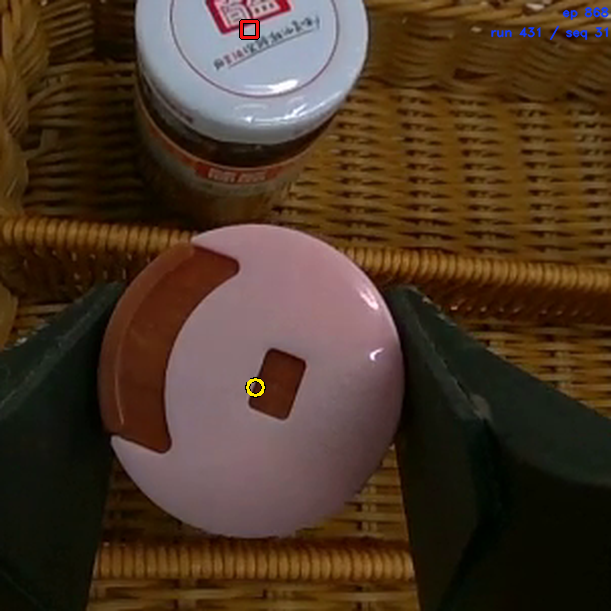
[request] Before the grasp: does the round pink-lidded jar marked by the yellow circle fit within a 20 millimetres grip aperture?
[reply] nope
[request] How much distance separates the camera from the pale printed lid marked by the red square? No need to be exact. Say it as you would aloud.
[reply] two hundred four millimetres
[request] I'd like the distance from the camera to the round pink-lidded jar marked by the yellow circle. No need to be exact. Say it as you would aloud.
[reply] one hundred fifteen millimetres
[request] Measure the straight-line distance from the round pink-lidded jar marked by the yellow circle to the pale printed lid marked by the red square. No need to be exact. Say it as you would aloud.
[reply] one hundred fifteen millimetres
